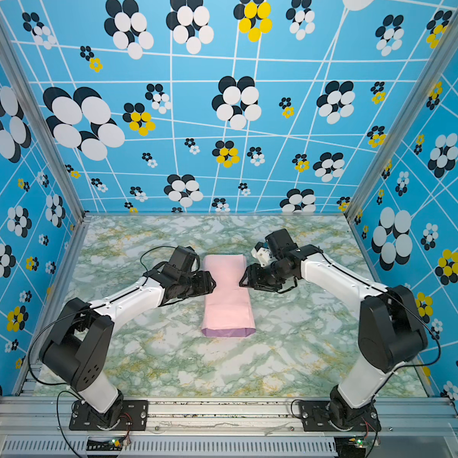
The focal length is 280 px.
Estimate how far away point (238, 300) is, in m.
0.895
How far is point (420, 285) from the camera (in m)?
0.889
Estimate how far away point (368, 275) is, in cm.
104.3
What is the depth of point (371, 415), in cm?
74.6
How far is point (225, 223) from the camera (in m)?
1.201
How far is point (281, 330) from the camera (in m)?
0.905
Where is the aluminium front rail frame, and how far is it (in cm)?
(178, 428), 74.0 cm
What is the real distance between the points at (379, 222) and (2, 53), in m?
1.336
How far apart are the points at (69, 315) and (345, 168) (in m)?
1.073
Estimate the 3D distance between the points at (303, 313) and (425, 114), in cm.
71.0
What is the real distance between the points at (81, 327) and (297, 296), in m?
0.734
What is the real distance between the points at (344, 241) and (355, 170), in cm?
27.6
